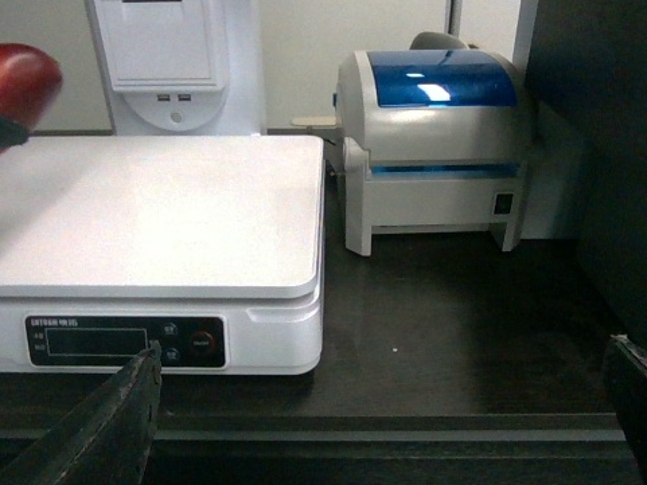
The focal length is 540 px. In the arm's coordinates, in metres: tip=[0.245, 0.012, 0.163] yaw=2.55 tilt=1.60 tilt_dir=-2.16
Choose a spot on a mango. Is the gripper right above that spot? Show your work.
Mango: pixel (6, 82)
Spot straight below the gripper: below the picture
Offset right in the picture ≈ -0.213 m
Offset up in the picture ≈ 0.261 m
Picture right, in the arm's axes = (cos(yaw), sin(yaw)) = (cos(2.55), sin(2.55)) = (-0.830, 0.558)
Picture up, in the arm's axes = (-sin(yaw), cos(yaw)) = (-0.558, -0.830)
Move = offset right * picture right + offset up * picture up = -0.213 * (-0.830, 0.558) + 0.261 * (-0.558, -0.830) = (0.031, -0.335) m
New position = tip + move = (0.245, 0.012) + (0.031, -0.335) = (0.276, -0.323) m
Distance to move = sqrt(0.031^2 + (-0.335)^2) = 0.336 m
Lined up (within 0.02 m)? 0.336 >= 0.02, so no
